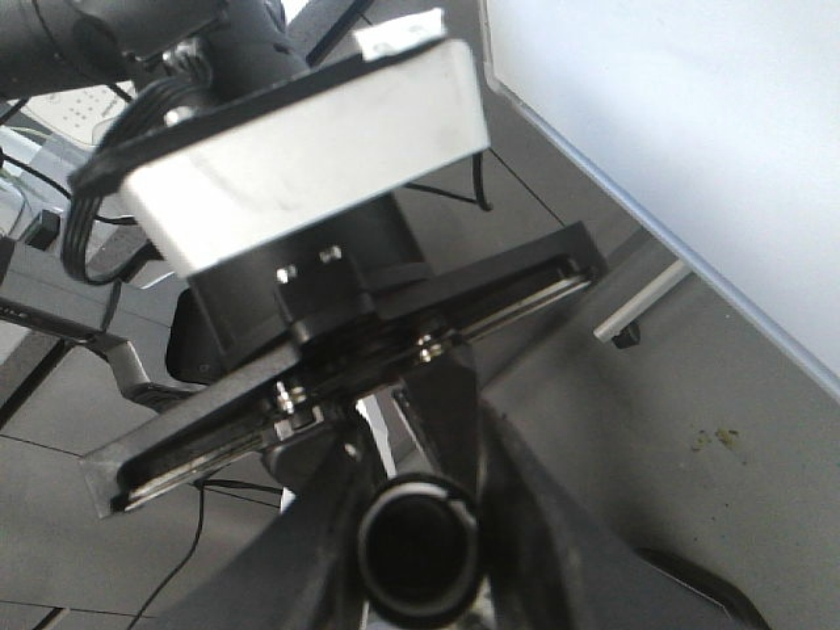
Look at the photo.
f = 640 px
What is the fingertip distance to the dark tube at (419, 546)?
2.3 cm
